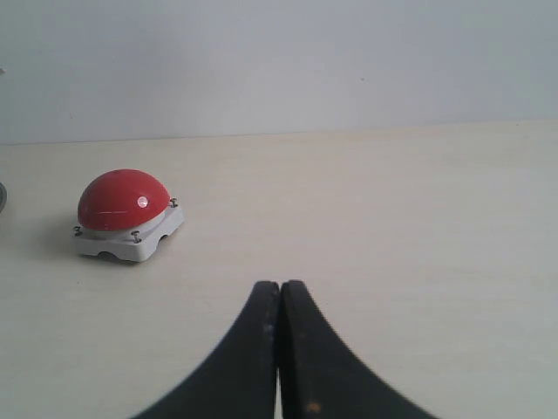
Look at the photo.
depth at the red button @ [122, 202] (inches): 16.4
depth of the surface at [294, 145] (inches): 25.9
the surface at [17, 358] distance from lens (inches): 13.3
